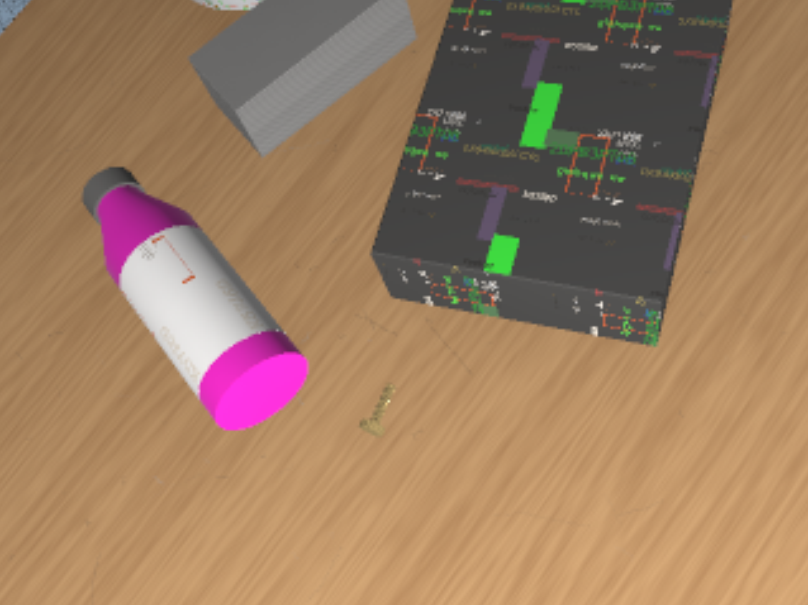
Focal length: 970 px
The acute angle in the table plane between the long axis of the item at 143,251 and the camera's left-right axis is 53 degrees.
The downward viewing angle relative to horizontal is 63 degrees.
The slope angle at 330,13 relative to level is 0 degrees.
